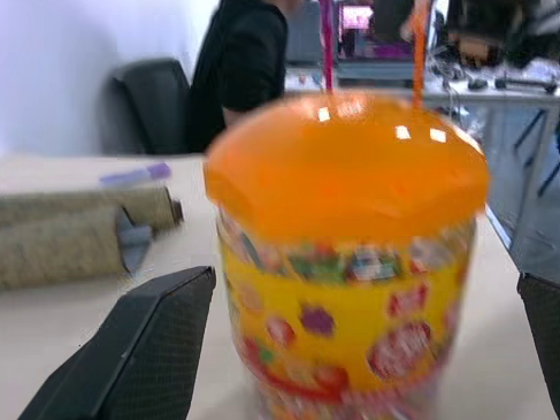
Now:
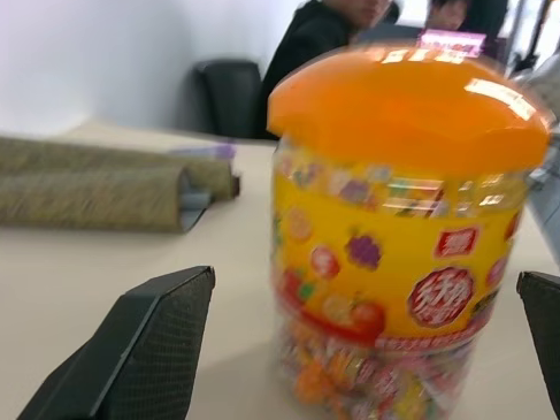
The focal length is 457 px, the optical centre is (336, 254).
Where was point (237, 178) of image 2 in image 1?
[178, 203]
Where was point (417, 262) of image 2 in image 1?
[372, 326]
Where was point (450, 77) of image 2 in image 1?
[382, 137]
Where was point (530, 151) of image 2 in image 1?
[467, 202]
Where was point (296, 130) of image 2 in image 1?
[231, 203]
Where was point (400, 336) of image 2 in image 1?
[366, 391]
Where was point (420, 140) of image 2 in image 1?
[359, 216]
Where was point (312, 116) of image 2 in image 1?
[246, 197]
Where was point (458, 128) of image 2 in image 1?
[394, 198]
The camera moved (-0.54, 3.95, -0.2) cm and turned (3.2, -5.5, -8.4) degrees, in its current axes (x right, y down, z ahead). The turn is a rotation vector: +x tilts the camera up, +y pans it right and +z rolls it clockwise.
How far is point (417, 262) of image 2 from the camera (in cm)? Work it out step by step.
Same point in image 1: (372, 326)
Lens distortion: small
Corrected for the turn = (372, 326) rotated by (-3.2, 5.5, 8.4) degrees = (404, 361)
Parallax in y = 361 - 262 = 99 px
Pixels from centre = 361 - 254 = 107 px
Depth = (focal length * move down - pixels from centre * move ahead) / parallax = (457 * 3.95 - 107 * (-0.2)) / 99 = (1805.15 - (-21.4)) / 99 = 1826.55 / 99 = 18.4 cm
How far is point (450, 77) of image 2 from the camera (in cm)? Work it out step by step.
Same point in image 1: (382, 137)
Lens distortion: small
Corrected for the turn = (382, 137) rotated by (-3.2, 5.5, 8.4) degrees = (441, 173)
Parallax in y = 173 - 77 = 96 px
Pixels from centre = 173 - 254 = -81 px
Depth = (focal length * move down - pixels from centre * move ahead) / parallax = (457 * 3.95 - (-81) * (-0.2)) / 96 = (1805.15 - 16.2) / 96 = 1788.95 / 96 = 18.6 cm
